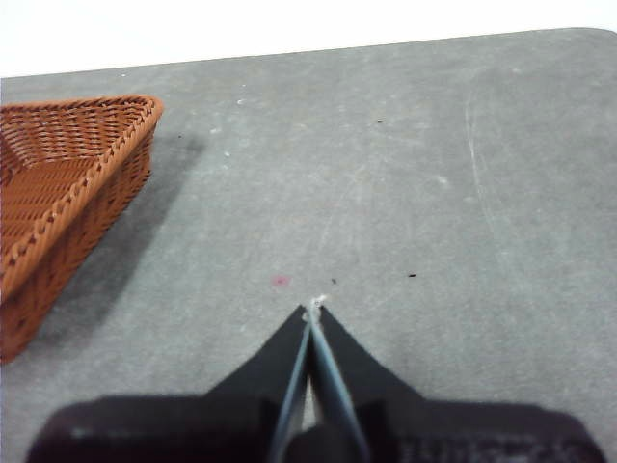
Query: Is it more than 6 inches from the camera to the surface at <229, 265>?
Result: Yes
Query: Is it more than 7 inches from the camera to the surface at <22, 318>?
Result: Yes
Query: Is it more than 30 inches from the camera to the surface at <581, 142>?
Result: No
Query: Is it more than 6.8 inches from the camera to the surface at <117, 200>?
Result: Yes
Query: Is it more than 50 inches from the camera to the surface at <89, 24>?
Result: No
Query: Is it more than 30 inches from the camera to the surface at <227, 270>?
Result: No
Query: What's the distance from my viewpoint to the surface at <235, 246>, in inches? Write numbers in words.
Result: Thirteen inches
